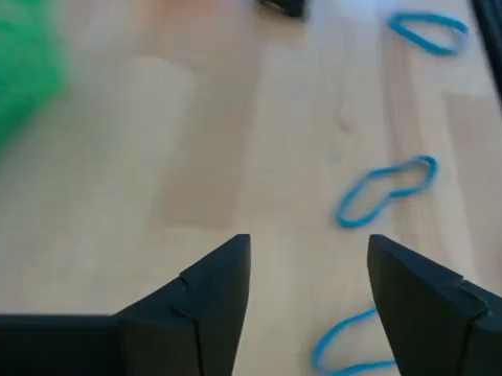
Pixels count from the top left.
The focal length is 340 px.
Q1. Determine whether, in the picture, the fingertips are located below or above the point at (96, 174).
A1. Below.

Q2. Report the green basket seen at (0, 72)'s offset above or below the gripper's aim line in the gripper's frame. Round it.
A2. Up 0.05 metres.

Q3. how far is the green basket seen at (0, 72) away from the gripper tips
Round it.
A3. 0.19 metres.

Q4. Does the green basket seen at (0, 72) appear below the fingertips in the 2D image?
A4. No.

